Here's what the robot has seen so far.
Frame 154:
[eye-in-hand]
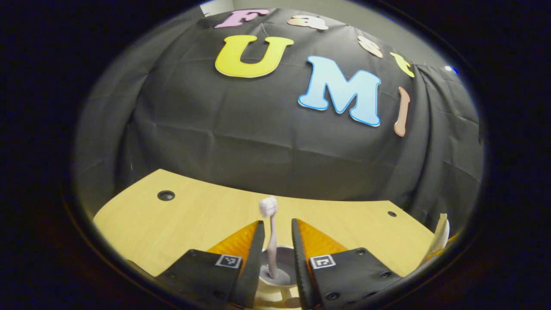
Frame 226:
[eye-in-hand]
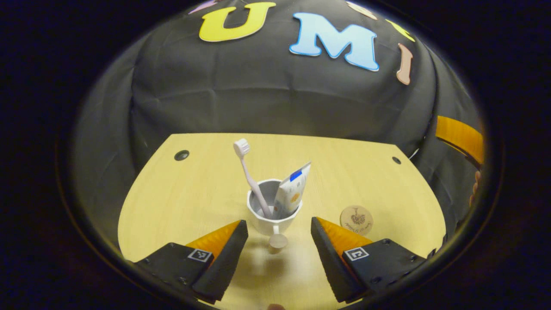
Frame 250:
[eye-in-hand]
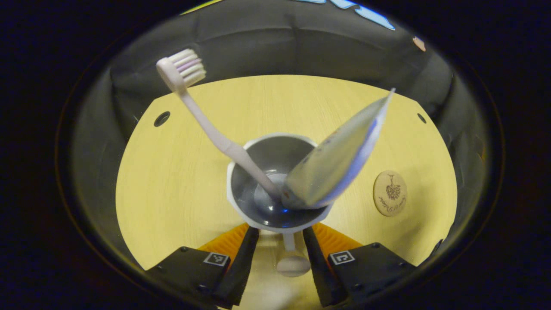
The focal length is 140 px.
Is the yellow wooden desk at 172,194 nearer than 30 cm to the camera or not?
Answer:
yes
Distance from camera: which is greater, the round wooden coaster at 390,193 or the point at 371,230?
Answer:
round wooden coaster at 390,193
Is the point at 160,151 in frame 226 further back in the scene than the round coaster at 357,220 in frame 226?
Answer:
yes
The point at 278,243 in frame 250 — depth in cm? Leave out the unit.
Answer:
15.2
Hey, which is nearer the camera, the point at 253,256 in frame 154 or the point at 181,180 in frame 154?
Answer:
point at 253,256 in frame 154
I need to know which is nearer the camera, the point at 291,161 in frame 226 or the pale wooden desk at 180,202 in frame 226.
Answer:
pale wooden desk at 180,202 in frame 226
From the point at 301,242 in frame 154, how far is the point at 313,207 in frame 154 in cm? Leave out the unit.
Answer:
41.5
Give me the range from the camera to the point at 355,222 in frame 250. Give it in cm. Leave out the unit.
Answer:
16.5
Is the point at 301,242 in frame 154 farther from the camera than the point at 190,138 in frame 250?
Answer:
no
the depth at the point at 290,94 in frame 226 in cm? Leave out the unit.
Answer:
46.8
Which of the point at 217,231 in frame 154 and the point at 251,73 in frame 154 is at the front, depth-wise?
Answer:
point at 217,231 in frame 154
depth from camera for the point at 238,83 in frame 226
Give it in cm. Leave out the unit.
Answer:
42.9
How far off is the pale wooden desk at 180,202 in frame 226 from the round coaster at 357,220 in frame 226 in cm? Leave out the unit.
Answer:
43.4
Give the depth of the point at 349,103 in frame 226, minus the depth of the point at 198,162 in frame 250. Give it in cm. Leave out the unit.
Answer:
27.5
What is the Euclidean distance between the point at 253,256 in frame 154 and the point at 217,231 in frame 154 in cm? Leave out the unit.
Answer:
25.3
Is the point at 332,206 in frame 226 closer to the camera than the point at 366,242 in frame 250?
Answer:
no
